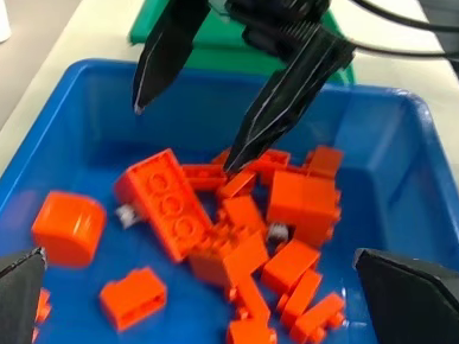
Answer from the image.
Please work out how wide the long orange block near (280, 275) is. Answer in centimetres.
About 1.9 centimetres.
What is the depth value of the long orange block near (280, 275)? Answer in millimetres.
About 246 millimetres.
